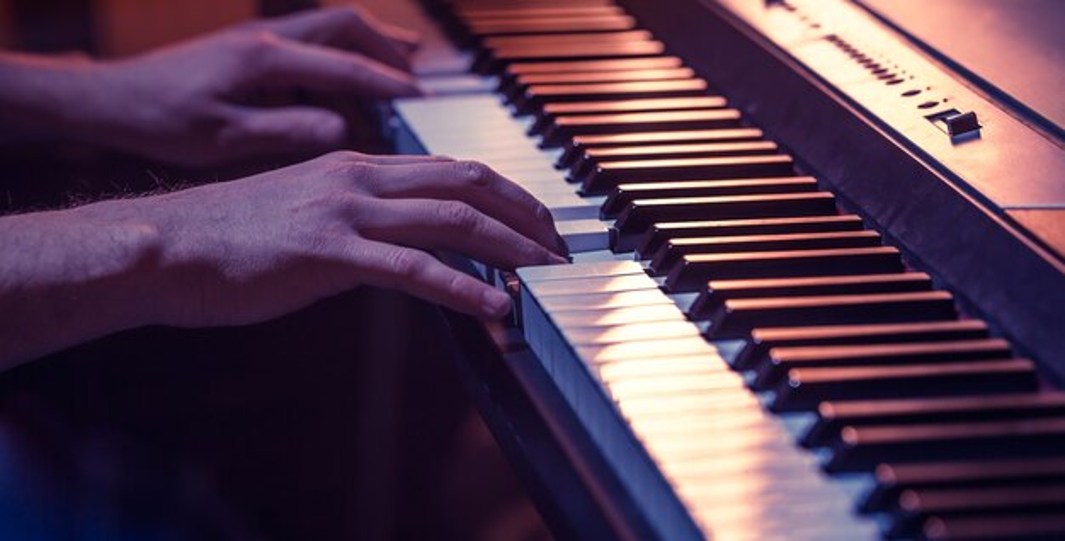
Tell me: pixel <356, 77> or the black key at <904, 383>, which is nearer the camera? The black key at <904, 383>.
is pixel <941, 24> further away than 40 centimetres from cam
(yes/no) Yes.
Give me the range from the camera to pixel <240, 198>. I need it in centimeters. 86.3 centimetres.
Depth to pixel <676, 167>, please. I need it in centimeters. 91.2 centimetres.
